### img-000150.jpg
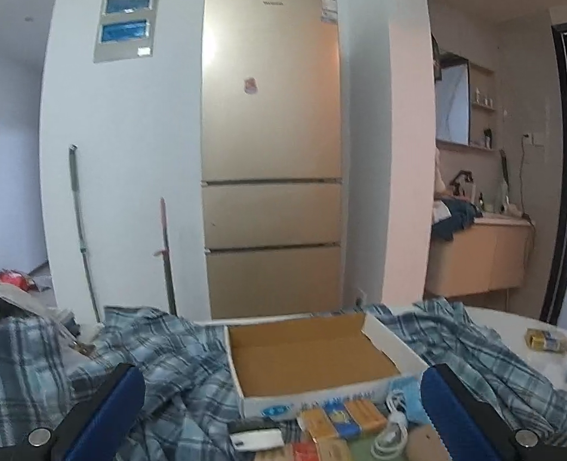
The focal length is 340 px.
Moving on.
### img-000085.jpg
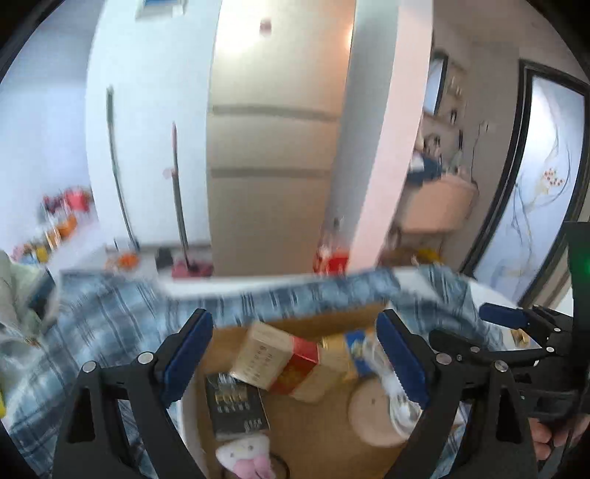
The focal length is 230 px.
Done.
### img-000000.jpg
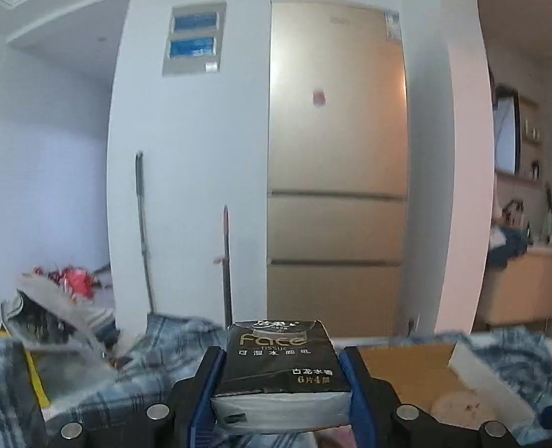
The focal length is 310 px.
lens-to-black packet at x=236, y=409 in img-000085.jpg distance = 0.15 meters
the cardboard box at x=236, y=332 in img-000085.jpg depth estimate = 0.21 meters
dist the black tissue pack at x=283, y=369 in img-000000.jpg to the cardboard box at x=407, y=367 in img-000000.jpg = 0.34 meters
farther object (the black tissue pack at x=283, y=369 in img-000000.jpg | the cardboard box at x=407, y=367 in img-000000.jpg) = the cardboard box
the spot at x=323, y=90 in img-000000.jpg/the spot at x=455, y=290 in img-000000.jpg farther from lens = the spot at x=455, y=290 in img-000000.jpg
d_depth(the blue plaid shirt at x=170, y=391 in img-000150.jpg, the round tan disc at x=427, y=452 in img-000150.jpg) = 0.10 meters
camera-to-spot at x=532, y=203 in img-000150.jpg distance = 1.76 meters
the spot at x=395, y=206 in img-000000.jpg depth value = 1.08 meters
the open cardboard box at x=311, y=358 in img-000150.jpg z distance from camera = 0.48 meters
